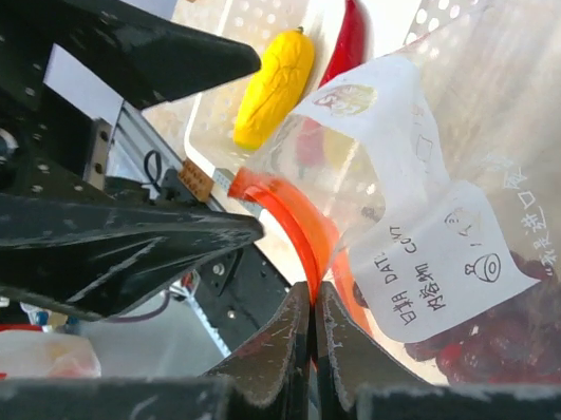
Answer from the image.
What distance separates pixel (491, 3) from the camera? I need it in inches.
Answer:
About 12.6 in
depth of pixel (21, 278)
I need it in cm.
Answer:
About 16.7 cm
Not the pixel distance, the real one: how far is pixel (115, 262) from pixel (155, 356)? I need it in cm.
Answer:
About 51.6 cm
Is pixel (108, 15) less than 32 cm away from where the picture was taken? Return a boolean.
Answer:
True
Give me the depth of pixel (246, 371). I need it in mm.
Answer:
About 77 mm
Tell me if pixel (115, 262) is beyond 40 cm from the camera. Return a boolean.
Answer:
False
